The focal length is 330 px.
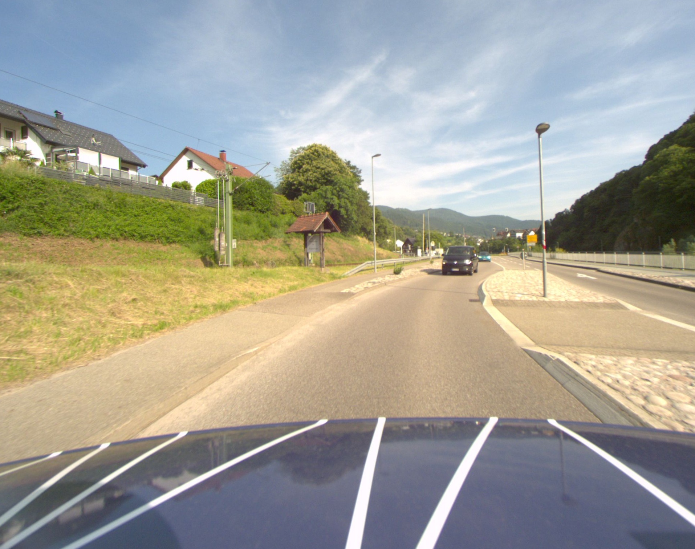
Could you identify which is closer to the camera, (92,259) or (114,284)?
(114,284)

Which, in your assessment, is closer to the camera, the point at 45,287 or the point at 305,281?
the point at 45,287

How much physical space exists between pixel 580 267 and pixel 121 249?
36.6m

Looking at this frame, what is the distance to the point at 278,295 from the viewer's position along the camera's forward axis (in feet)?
37.2

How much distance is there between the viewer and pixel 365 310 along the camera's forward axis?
937cm

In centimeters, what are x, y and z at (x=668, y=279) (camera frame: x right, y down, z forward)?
(1707, 27, 1577)

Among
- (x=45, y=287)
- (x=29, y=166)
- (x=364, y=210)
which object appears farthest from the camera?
(x=364, y=210)

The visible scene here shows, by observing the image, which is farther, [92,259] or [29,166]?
[29,166]

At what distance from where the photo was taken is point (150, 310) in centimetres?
736

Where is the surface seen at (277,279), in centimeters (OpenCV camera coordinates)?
(-271, 18, 1383)

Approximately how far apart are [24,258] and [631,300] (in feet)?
86.1

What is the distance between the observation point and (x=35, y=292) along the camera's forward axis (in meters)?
6.39

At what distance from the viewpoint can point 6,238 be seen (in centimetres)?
1845

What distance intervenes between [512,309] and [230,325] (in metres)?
7.14

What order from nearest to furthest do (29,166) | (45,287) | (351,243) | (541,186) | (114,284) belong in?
1. (45,287)
2. (114,284)
3. (541,186)
4. (29,166)
5. (351,243)

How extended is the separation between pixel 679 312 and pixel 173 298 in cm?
1309

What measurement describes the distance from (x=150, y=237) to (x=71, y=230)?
4651mm

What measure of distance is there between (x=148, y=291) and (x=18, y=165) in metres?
23.4

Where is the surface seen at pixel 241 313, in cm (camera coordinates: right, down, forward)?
(-257, 95, 868)

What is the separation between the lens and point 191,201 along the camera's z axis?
34.7 meters

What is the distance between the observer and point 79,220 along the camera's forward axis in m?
22.6

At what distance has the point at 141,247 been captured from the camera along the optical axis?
24.0m

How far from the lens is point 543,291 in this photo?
1117 centimetres
